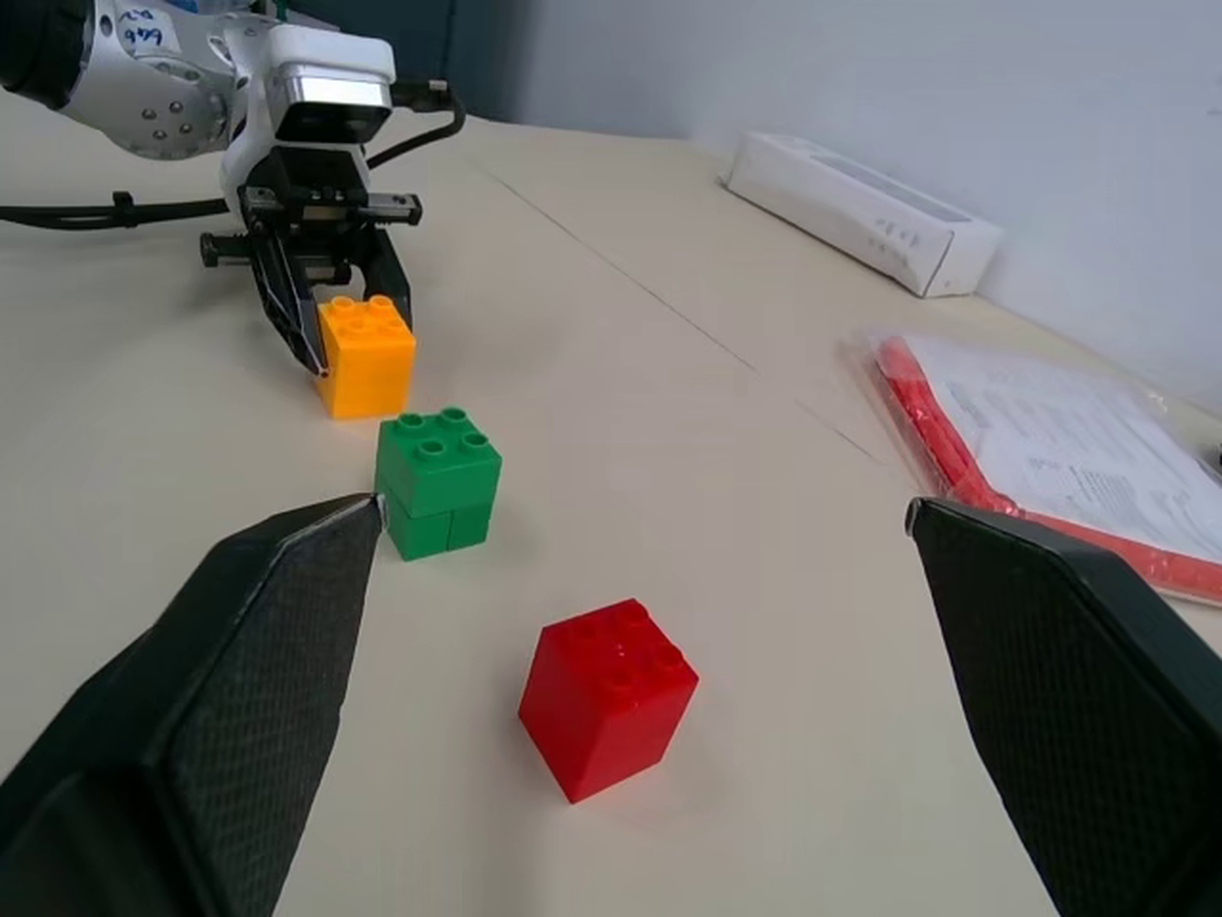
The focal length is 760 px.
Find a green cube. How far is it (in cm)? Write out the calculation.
Location: (440, 463)
Edges: (376, 471), (497, 453)
Size in pixels = √((497 − 376)² + (471 − 453)²) = 122 px
Actual size ≈ 4.2 cm
Depth = focal length × actual size / size in pixels = 760 × 4.2 / 122 = 26.2 cm
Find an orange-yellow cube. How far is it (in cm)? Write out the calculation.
Location: (367, 335)
Edges: (366, 302), (366, 415)
Size in pixels = 415 − 302 = 113 px
Actual size ≈ 4.6 cm
Depth = focal length × actual size / size in pixels = 760 × 4.6 / 113 = 30.9 cm
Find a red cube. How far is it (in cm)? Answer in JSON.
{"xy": [608, 686], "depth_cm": 18.4}
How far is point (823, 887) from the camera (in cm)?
19.4
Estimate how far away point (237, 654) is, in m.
0.062
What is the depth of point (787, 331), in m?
0.510
